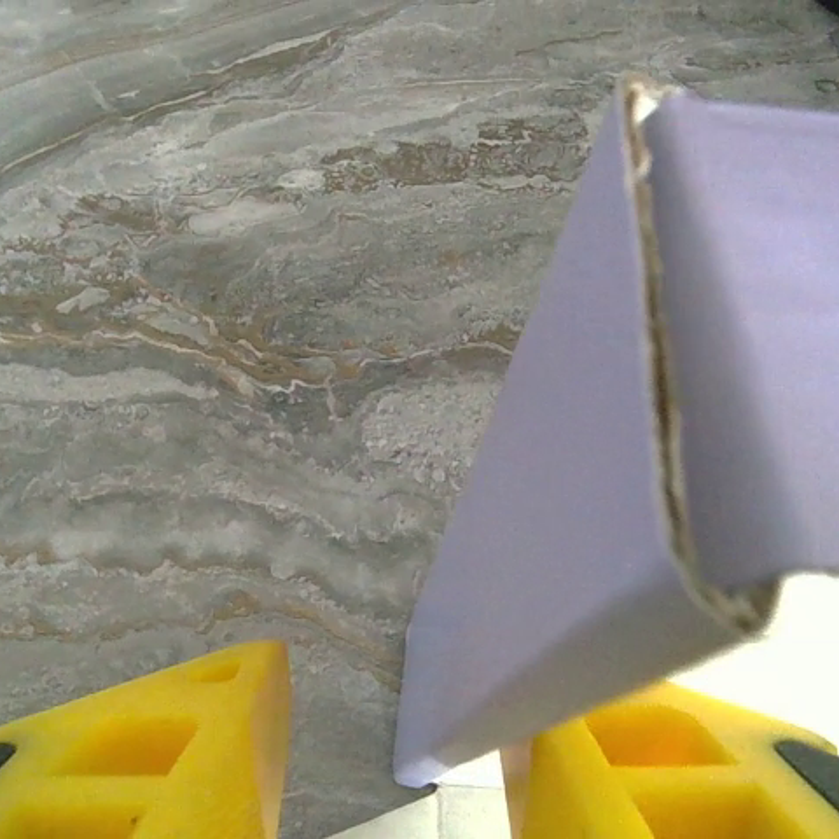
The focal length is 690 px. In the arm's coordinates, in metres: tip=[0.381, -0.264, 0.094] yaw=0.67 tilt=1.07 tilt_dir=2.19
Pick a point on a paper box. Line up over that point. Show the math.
Paper box: pixel (708, 432)
Going straight down, the gripper lands at: (362, 770)
Error right in the picture ~ 0.011 m
Error up in the picture ~ -0.005 m, after correcting for the viewing angle (in raw pixels, the point is above the landing spot)
Picture right, in the arm's axes = (cos(yaw), sin(yaw)) = (cos(0.67), sin(0.67)) = (0.784, 0.621)
Picture up, in the arm's axes = (-sin(yaw), cos(yaw)) = (-0.621, 0.784)
Move = error right * picture right + error up * picture up = 0.011 * (0.784, 0.621) + (-0.005) * (-0.621, 0.784) = (0.012, 0.003) m
Target = tip + move = (0.381, -0.264) + (0.012, 0.003) = (0.393, -0.261) m
Length of the move = sqrt(0.012**2 + 0.003**2) = 0.012 m
Lined up before moving (within 0.02 m)? 0.012 < 0.02, so yes
